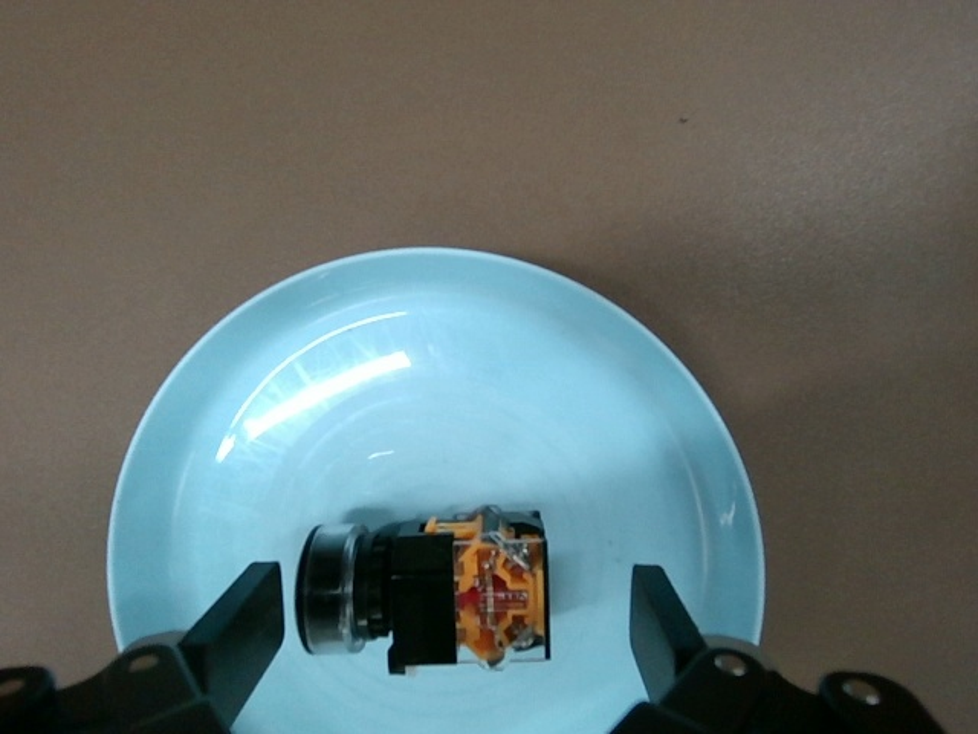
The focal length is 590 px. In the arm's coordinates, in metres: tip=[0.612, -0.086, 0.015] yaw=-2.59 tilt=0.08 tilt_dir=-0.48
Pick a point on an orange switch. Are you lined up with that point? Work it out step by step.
Orange switch: pixel (428, 591)
Spot straight below the gripper: (456, 597)
Gap right in the image ≈ -0.007 m
Gap up in the image ≈ 0.006 m
Image right, in the arm's axes = (cos(yaw), sin(yaw)) = (cos(-2.59), sin(-2.59)) = (-0.852, -0.524)
Image up, in the arm's axes = (-sin(yaw), cos(yaw)) = (0.524, -0.852)
Move = gap right * image right + gap up * image up = -0.007 * (-0.852, -0.524) + 0.006 * (0.524, -0.852) = (0.009, -0.001) m
New position = tip + move = (0.612, -0.086) + (0.009, -0.001) = (0.621, -0.087) m
Distance to move = sqrt(0.009^2 + (-0.001)^2) = 0.009 m
Lined up (within 0.02 m)? 0.009 < 0.02, so yes
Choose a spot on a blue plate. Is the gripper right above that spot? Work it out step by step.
Blue plate: pixel (459, 337)
Spot straight below the gripper: (456, 597)
Gap right in the image ≈ 0.000 m
Gap up in the image ≈ 0.073 m
Image right, in the arm's axes = (cos(yaw), sin(yaw)) = (cos(-2.59), sin(-2.59)) = (-0.852, -0.524)
Image up, in the arm's axes = (-sin(yaw), cos(yaw)) = (0.524, -0.852)
Move = gap right * image right + gap up * image up = 0.000 * (-0.852, -0.524) + 0.073 * (0.524, -0.852) = (0.038, -0.062) m
New position = tip + move = (0.612, -0.086) + (0.038, -0.062) = (0.650, -0.148) m
Distance to move = sqrt(0.038^2 + (-0.062)^2) = 0.073 m
Lined up (within 0.02 m)? 0.073 >= 0.02, so no
